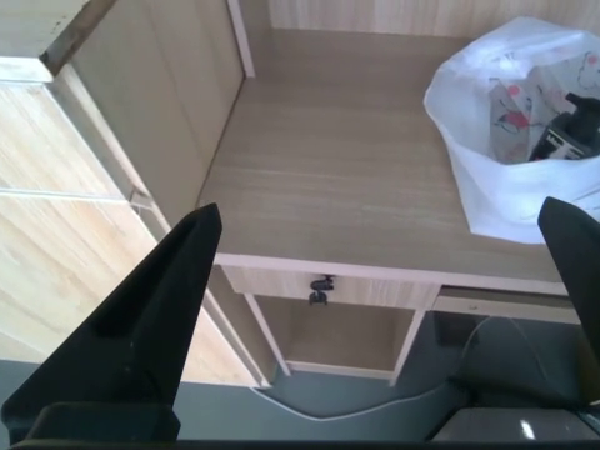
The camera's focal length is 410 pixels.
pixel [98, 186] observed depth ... 15.3 inches
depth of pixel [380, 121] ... 23.5 inches
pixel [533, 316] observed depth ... 21.1 inches
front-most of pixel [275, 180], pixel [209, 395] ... pixel [275, 180]
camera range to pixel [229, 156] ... 22.6 inches
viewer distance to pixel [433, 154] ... 21.8 inches
